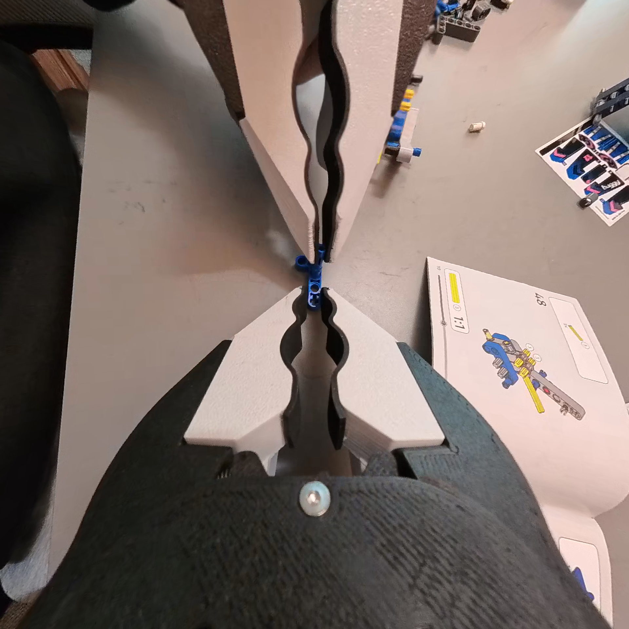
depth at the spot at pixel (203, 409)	7.0 centimetres
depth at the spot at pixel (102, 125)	17.0 centimetres
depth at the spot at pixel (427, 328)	15.8 centimetres
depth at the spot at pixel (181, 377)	13.6 centimetres
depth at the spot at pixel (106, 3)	17.8 centimetres
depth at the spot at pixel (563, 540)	12.8 centimetres
